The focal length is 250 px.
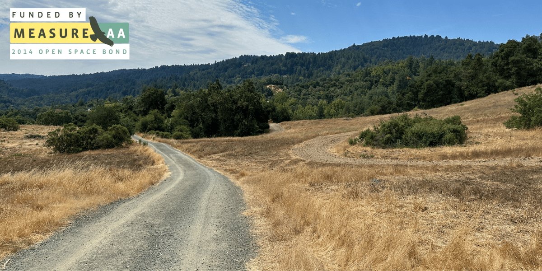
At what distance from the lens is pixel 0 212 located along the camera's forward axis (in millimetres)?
6789

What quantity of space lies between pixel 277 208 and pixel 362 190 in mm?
4493

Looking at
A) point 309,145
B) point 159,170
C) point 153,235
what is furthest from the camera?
point 309,145

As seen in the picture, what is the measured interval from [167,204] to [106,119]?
71489 mm

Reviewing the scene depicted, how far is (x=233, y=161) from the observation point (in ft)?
93.5

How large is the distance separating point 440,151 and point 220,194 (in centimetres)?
2127

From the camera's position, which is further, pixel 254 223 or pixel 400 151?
pixel 400 151

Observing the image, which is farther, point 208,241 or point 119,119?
point 119,119

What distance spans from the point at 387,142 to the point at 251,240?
2724 centimetres

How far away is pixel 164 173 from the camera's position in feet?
62.2

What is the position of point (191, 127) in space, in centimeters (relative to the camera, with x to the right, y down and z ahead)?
(-2340, -233, 7488)

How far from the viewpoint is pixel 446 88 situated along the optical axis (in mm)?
78125

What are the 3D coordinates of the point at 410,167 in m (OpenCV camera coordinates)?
(9.66, 2.21, 17.59)

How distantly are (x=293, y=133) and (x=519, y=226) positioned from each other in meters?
52.8

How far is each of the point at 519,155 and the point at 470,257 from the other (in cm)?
1854

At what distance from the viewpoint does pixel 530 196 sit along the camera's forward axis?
821 cm

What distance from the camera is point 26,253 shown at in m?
5.16

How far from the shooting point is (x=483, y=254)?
5.00 meters

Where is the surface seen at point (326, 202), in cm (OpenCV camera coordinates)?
(196, 235, 893)

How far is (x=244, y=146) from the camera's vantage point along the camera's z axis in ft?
125

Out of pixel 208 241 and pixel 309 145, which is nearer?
pixel 208 241

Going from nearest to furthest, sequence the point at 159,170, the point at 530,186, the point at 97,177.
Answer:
the point at 530,186 < the point at 97,177 < the point at 159,170

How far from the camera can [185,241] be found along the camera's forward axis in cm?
597
